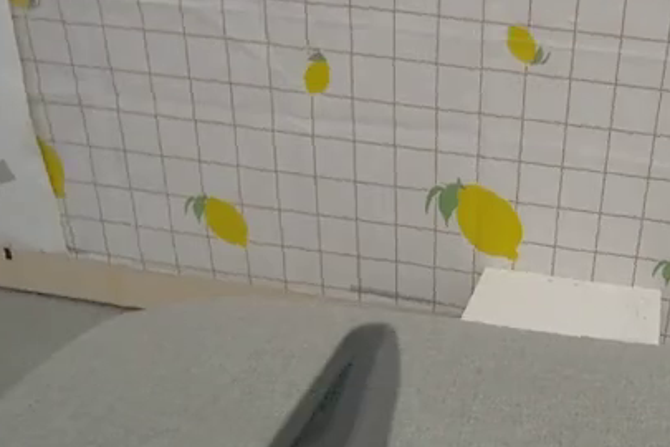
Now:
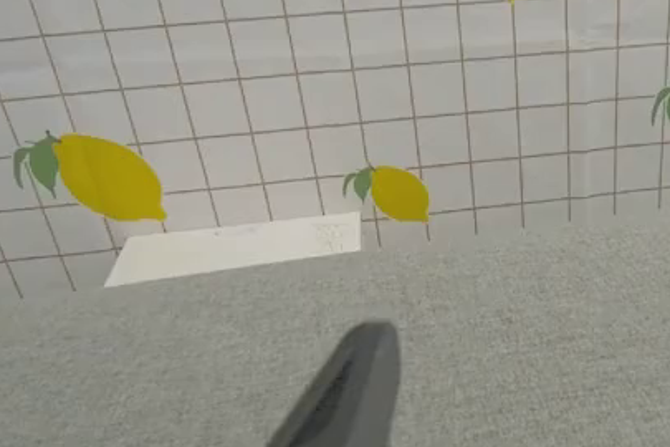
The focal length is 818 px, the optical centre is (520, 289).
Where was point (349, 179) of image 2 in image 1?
[661, 264]
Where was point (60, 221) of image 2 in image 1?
[444, 243]
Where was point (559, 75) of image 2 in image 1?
out of view
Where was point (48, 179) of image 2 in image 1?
[447, 212]
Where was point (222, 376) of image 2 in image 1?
out of view
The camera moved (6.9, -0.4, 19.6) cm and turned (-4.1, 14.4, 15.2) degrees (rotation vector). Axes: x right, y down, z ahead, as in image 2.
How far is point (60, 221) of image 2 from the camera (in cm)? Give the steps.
In image 1: (444, 243)
Lens distortion: small
With the camera's turn undone = (444, 243) rotated by (4.1, -14.4, -15.2) degrees = (210, 231)
Disparity in x = 210 - 60 = 150 px
Pixels from centre = 210 - 520 = -310 px
Depth = (focal length * move right - pixels from centre * move ahead) / disparity = (818 * 6.9 - (-310) * 19.6) / 150 = (5644.2 - (-6076)) / 150 = 11720.2 / 150 = 78.1 cm
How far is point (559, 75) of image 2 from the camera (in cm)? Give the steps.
In image 1: out of view, so can't triangulate
Depth ~ 78.9 cm
